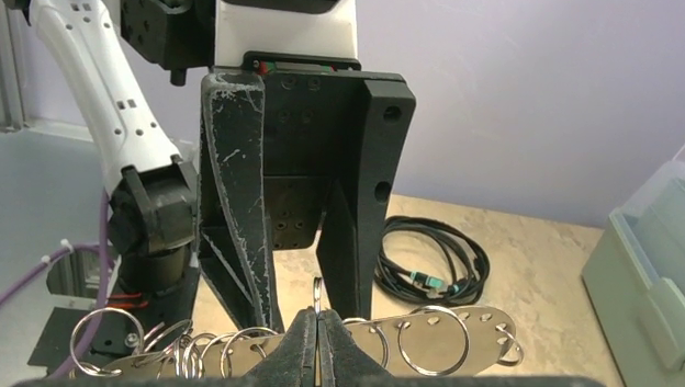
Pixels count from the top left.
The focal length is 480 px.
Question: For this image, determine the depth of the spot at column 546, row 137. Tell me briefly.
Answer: Roughly 0.79 m.

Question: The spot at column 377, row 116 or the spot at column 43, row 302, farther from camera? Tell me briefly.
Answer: That would be the spot at column 43, row 302.

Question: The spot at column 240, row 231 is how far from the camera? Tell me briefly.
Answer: It's 0.18 m away.

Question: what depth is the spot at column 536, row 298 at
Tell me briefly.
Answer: That's 0.66 m.

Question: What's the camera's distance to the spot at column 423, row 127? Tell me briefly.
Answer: It's about 0.76 m away.

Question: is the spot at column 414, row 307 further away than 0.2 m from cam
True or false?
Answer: True.

